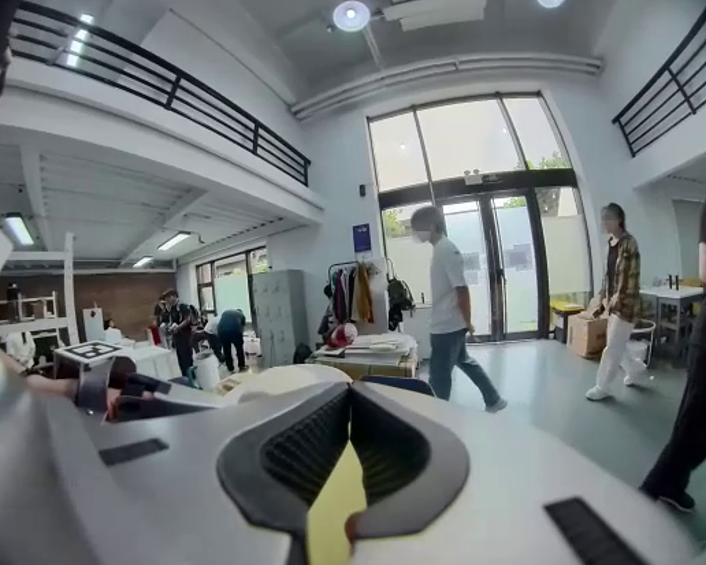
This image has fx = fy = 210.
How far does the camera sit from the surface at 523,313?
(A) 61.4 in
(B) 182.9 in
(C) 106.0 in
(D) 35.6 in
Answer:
(C) 106.0 in
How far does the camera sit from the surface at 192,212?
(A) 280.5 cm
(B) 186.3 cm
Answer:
(A) 280.5 cm
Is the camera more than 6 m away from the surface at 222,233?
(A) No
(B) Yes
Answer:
(A) No
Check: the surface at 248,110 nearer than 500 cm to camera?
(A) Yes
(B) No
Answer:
(A) Yes
